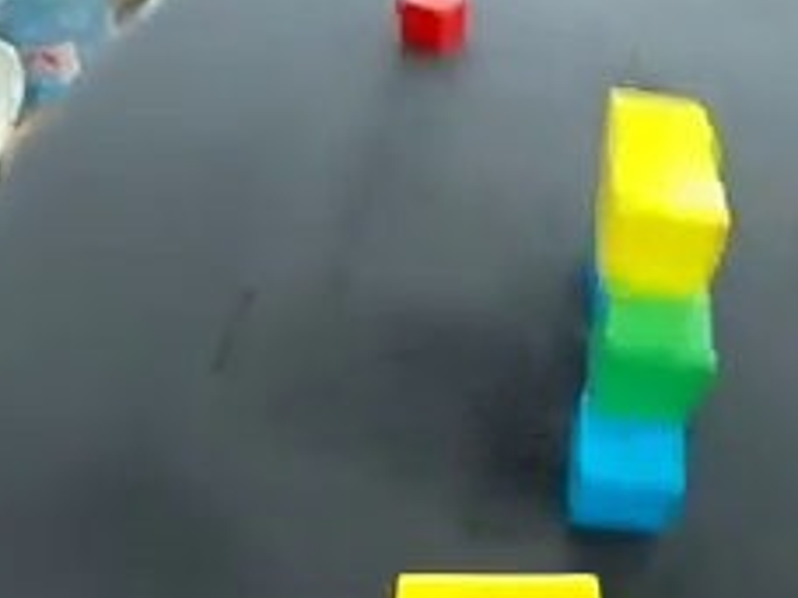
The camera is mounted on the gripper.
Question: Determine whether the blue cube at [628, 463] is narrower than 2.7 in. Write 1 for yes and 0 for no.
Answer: 1

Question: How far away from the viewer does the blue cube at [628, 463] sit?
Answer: 21.0 cm.

